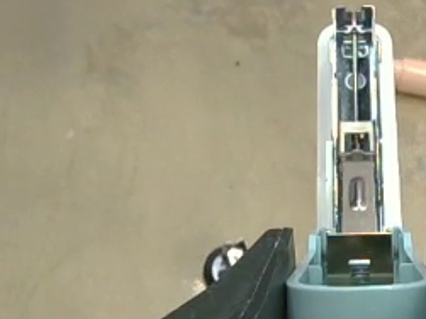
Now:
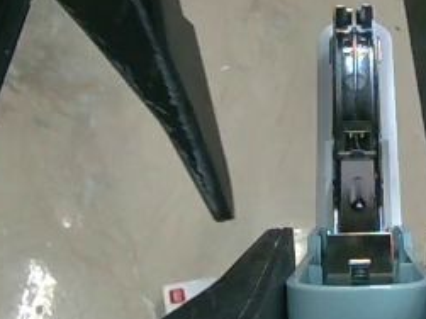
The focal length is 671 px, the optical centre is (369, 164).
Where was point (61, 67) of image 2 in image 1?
out of view
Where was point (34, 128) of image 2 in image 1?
out of view
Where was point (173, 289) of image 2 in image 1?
out of view
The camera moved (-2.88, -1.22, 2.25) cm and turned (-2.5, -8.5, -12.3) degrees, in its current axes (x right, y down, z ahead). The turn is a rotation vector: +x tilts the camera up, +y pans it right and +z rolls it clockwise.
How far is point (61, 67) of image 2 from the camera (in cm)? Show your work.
Same point in image 1: out of view, so can't triangulate
Estimated depth ≈ 45.7 cm
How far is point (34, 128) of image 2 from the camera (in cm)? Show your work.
Same point in image 1: out of view, so can't triangulate
Estimated depth ≈ 42.7 cm
